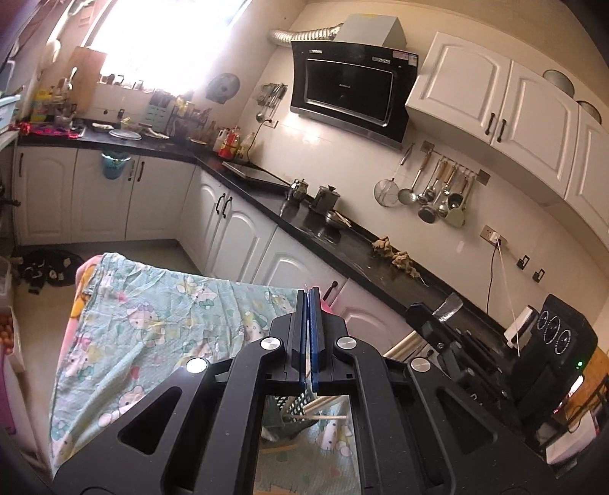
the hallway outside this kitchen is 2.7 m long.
**Question:** distance between the tablecloth near (152, 324) and the wall rail near (455, 163), in inches?
**Answer:** Around 58 inches.

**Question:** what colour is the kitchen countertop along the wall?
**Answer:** the countertop is black.

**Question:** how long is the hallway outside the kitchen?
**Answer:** the hallway is 2.7 m long.

**Question:** Let me know the depth of the wall rail near (455, 163). Answer in inches.
**Answer:** The camera is 41 inches from the wall rail near (455, 163).

**Question:** What depth does the camera see the spot at (367, 91) at, in inches?
**Answer:** I'd say 43 inches.

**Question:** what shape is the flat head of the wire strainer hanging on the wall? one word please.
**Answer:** round

**Question:** Tell me the distance between the camera and the tablecloth near (152, 324). Answer in inches.
**Answer:** Around 17 inches.

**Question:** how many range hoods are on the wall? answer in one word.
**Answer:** one

